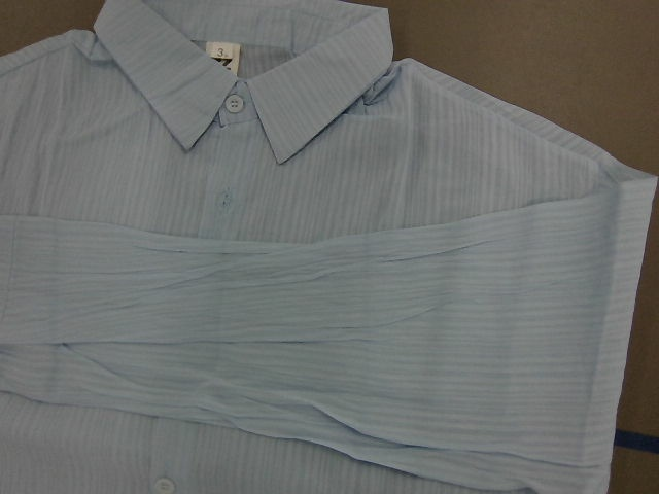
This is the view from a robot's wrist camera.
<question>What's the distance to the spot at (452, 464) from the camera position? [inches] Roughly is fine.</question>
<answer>11 inches.</answer>
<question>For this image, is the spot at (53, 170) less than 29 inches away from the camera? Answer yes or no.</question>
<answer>Yes.</answer>
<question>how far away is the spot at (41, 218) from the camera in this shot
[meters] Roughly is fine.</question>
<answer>0.33 meters.</answer>
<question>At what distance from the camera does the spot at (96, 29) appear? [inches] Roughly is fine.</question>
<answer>14 inches.</answer>
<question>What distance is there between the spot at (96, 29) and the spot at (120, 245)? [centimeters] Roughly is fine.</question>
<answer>16 centimeters.</answer>
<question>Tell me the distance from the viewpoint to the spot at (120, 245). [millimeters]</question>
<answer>324 millimeters.</answer>
